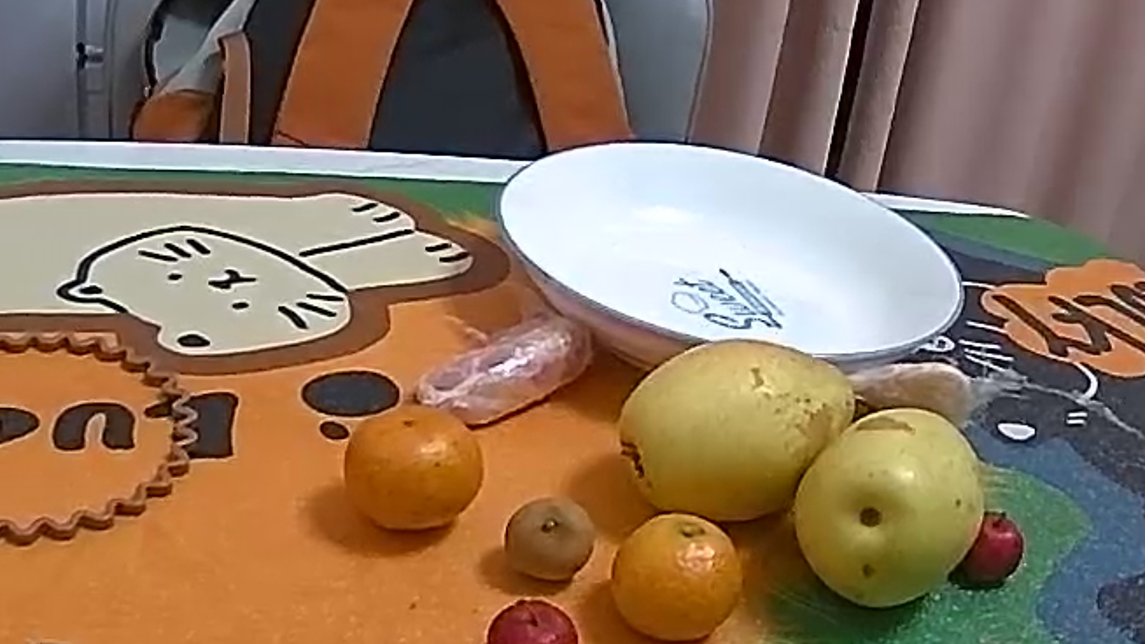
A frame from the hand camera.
**how wide would u say the yellow fruit @ (676, 573) is
A) 1.9 centimeters B) 4.0 centimeters**
B

**What is the distance between the camera and the yellow fruit @ (676, 573)?
A) 20.0 centimeters B) 38.0 centimeters C) 72.2 centimeters**
B

**Measure the yellow fruit @ (676, 573) to the white plate @ (666, 249), straight line.
A) 25.8 centimeters B) 44.7 centimeters**
A

